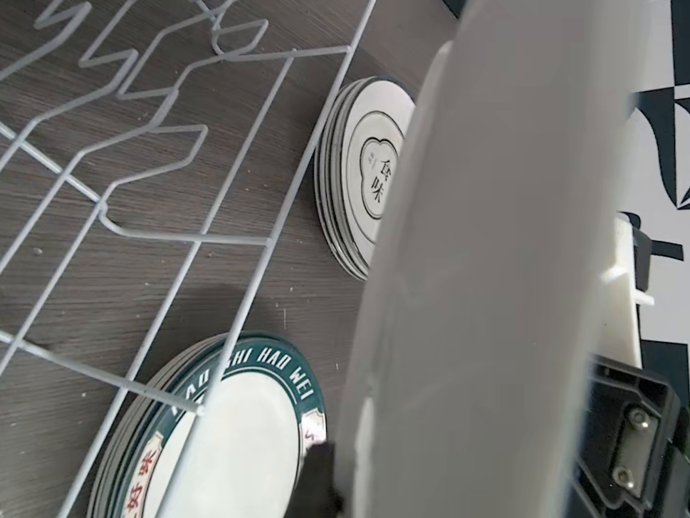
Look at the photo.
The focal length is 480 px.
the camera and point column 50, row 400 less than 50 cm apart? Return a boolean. true
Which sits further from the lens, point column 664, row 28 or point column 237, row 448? point column 664, row 28
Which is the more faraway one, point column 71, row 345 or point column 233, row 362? point column 233, row 362
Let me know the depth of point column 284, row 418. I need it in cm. 38.7
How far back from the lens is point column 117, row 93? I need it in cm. 29.6
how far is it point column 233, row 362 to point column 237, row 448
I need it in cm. 6.2
